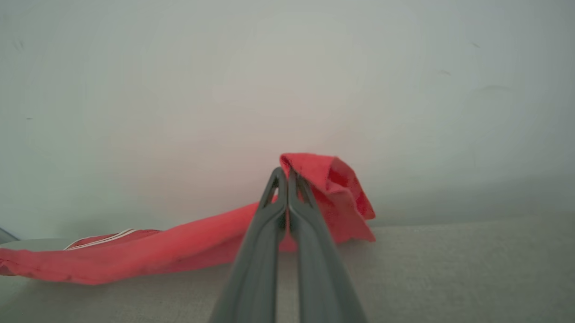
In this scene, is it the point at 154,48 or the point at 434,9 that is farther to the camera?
the point at 154,48

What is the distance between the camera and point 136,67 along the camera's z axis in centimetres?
26.8

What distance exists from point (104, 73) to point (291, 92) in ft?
0.781

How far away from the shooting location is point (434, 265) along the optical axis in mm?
193

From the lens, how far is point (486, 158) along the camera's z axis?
29.6 cm

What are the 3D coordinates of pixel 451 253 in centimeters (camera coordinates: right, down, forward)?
(14.6, 8.2, 19.9)

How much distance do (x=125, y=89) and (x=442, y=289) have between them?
401mm

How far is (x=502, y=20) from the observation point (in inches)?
8.01

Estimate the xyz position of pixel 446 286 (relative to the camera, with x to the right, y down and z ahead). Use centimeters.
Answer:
(12.6, 9.9, 17.6)

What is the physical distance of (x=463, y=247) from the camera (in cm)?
20.2

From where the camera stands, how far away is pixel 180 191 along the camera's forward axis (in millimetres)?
396

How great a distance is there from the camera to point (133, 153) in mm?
355

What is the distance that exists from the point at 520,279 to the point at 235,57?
1.074 feet

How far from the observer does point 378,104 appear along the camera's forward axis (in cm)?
26.8

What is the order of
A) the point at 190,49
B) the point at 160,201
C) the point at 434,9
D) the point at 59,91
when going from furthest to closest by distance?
the point at 160,201 > the point at 59,91 > the point at 190,49 > the point at 434,9

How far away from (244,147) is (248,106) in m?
0.063

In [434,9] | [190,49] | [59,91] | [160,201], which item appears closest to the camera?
[434,9]

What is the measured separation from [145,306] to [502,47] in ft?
1.439

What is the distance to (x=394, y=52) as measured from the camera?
0.232 m

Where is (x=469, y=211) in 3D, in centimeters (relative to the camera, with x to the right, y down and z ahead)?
(28.8, 7.9, 35.5)

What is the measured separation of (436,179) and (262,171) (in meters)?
0.255

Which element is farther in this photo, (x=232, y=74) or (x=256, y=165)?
(x=256, y=165)
